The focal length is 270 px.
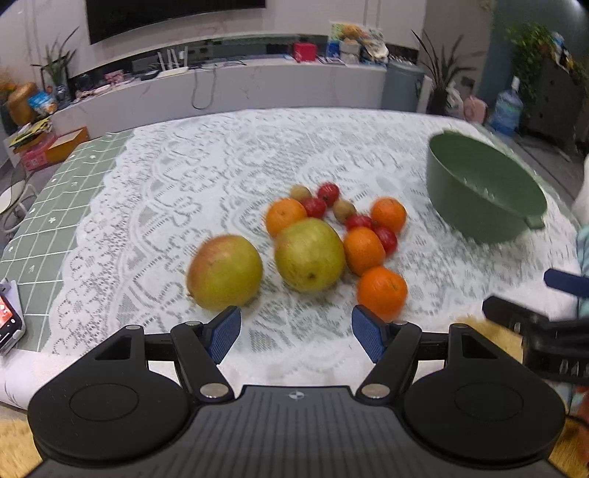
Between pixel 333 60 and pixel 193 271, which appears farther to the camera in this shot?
pixel 333 60

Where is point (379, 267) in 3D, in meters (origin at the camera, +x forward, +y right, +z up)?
(0.237, 0.075, -0.020)

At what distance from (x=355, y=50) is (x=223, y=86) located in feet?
3.057

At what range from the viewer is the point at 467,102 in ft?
5.782

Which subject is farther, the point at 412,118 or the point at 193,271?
the point at 412,118

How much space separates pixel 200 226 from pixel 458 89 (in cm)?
262.7

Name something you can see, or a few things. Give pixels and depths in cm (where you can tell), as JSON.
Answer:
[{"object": "reddish blush", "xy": [224, 271], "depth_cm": 21.2}, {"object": "lace tablecloth", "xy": [228, 161]}]

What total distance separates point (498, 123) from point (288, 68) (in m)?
1.939

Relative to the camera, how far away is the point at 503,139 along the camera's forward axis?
1.732 metres

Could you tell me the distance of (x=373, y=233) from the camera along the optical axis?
26.0 cm

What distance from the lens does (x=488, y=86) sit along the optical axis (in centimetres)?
178.8

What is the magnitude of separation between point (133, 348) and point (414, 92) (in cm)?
185.9

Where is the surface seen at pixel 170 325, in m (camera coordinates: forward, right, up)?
(0.229, -0.116, -0.074)

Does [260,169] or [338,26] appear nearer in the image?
[260,169]

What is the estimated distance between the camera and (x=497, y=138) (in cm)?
60.5

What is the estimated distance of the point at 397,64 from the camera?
1363 millimetres

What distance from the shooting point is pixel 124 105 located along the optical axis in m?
1.375

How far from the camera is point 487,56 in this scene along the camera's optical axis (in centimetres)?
155.9
